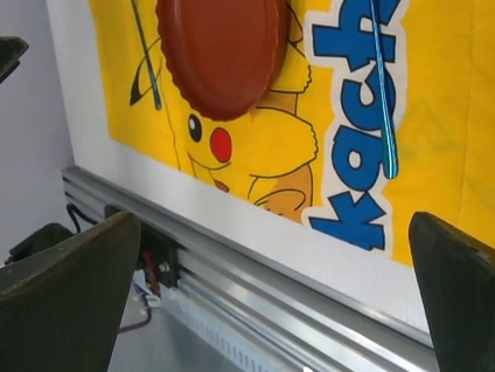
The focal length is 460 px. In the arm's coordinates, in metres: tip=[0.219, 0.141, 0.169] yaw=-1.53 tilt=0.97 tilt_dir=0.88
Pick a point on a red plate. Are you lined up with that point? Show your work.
Red plate: pixel (223, 18)
Where the gripper would land if it went straight down: (482, 140)
Gap right in the picture ~ -0.233 m
Gap up in the picture ~ 0.064 m
Picture right, in the arm's axes = (cos(yaw), sin(yaw)) = (cos(-1.53), sin(-1.53)) = (0.041, -0.999)
Picture up, in the arm's axes = (-sin(yaw), cos(yaw)) = (0.999, 0.041)
Move = gap right * picture right + gap up * picture up = -0.233 * (0.041, -0.999) + 0.064 * (0.999, 0.041) = (0.054, 0.235) m
Goal = tip + move = (0.219, 0.141) + (0.054, 0.235) = (0.273, 0.376) m
Length of the move = sqrt(0.054**2 + 0.235**2) = 0.241 m
Lined up (within 0.02 m)? 0.241 >= 0.02, so no
